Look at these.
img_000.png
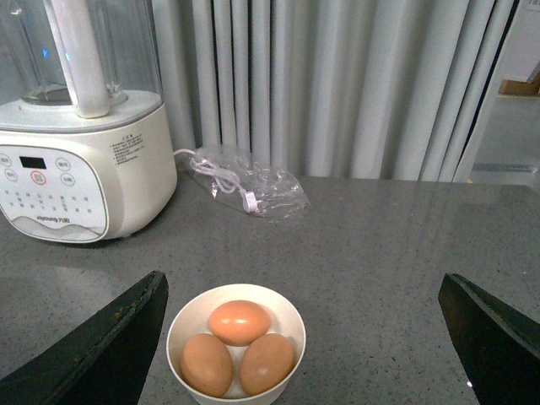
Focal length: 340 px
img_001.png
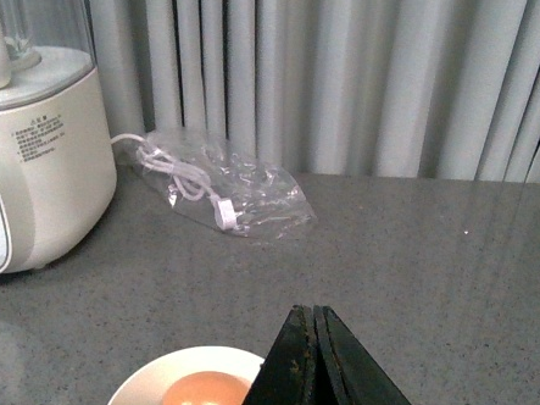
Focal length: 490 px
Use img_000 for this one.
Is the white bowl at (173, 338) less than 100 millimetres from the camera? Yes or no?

no

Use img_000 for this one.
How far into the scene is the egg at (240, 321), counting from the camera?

306 millimetres

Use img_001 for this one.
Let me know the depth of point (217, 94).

588 millimetres

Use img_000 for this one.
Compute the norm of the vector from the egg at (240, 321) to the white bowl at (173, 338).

60 millimetres

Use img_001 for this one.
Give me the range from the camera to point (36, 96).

378 millimetres

